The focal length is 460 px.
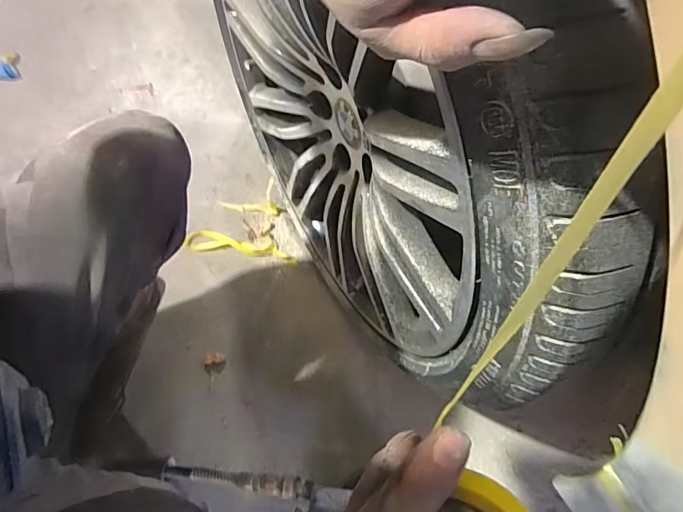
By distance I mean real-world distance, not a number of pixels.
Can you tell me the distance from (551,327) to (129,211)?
0.372 metres

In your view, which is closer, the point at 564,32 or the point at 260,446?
the point at 564,32

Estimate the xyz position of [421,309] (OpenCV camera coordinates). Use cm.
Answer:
(7.6, 5.0, 43.3)

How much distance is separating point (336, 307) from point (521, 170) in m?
0.524

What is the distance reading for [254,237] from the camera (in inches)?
31.43

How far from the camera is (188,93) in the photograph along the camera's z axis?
1.004 m

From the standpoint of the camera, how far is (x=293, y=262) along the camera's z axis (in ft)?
2.544

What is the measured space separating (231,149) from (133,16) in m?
0.590

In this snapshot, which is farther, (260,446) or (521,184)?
(260,446)

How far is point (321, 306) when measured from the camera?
73.1 cm

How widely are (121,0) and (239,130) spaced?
637 millimetres

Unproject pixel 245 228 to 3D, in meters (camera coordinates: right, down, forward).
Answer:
(-0.170, -0.049, 0.810)

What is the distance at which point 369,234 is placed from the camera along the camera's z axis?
0.494 meters

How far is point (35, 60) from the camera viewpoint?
1.109 m

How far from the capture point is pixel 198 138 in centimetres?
93.4

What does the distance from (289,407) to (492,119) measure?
53.3cm

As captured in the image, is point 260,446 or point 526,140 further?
point 260,446

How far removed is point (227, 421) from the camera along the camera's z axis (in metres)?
0.645

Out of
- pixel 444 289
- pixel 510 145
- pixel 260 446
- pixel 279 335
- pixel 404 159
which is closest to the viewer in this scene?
pixel 510 145

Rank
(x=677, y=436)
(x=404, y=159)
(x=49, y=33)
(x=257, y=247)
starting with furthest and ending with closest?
(x=49, y=33)
(x=257, y=247)
(x=404, y=159)
(x=677, y=436)

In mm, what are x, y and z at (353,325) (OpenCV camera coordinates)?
(18, 108, 706)

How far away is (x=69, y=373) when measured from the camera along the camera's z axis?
437 millimetres

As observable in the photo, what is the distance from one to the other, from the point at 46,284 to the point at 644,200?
46.8 centimetres
